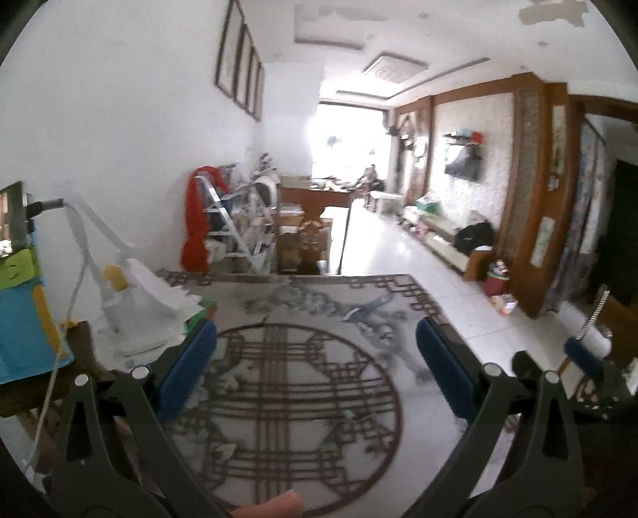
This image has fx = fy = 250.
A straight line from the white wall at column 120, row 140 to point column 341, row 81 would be 4.04 metres long.
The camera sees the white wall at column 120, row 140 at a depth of 0.46 metres.
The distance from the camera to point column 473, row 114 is 2.41 metres.
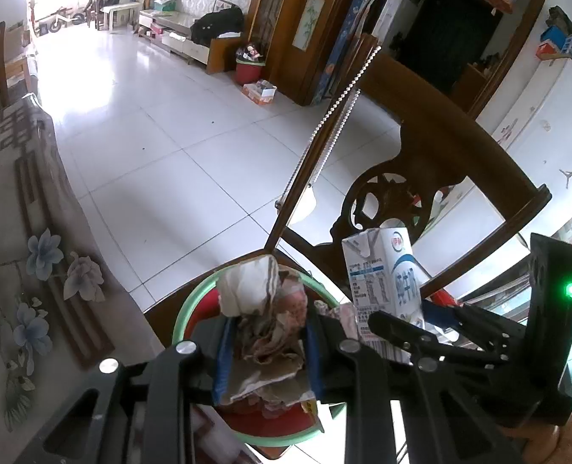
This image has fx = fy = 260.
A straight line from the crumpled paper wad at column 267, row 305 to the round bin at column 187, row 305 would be 0.23 metres long.
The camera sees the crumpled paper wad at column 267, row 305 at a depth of 0.10 metres.
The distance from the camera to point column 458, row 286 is 1.34 metres.
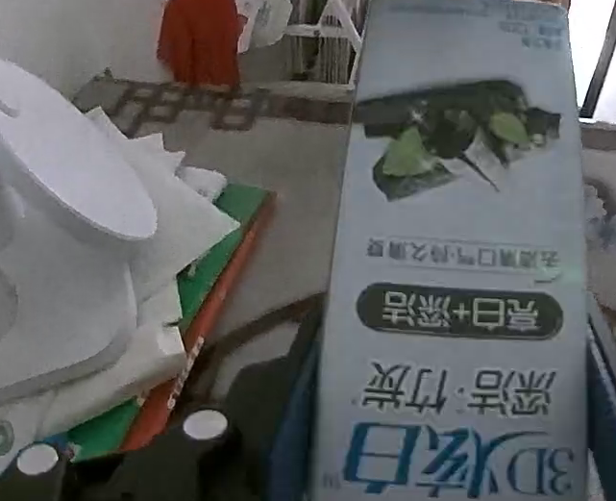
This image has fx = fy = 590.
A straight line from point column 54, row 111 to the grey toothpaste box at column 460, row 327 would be 0.35 metres long.
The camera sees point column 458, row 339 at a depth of 0.11 metres.
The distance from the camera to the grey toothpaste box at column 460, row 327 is 0.11 metres.
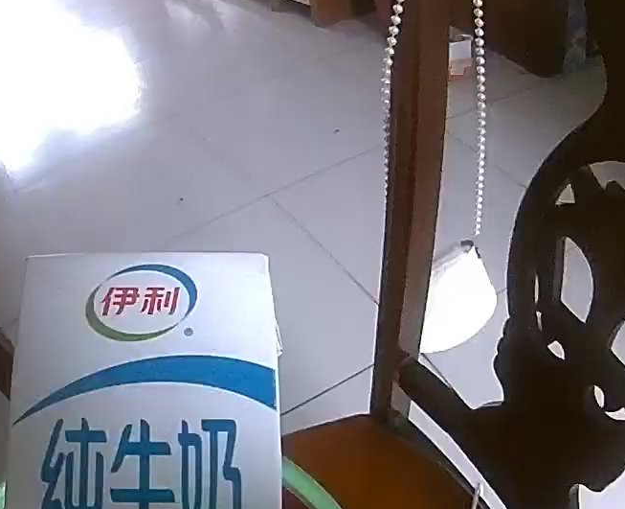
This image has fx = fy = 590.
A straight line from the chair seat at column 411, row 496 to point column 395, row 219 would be 0.27 metres long.
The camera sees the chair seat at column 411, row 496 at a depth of 0.54 metres.
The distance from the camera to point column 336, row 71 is 2.04 metres.
